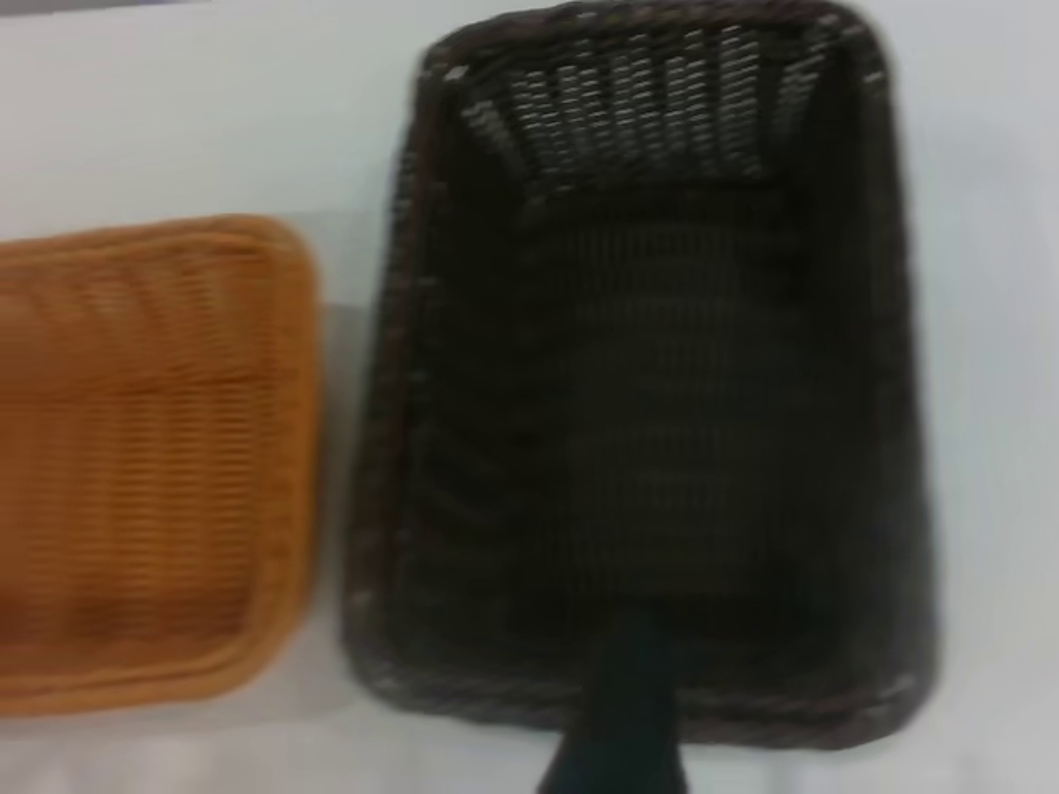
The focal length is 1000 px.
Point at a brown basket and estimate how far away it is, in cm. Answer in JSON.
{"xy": [151, 465], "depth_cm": 49.7}
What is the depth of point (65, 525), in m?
0.492
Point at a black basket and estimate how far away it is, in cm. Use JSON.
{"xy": [662, 416], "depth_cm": 44.3}
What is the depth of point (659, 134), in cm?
47.9
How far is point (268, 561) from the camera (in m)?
0.374
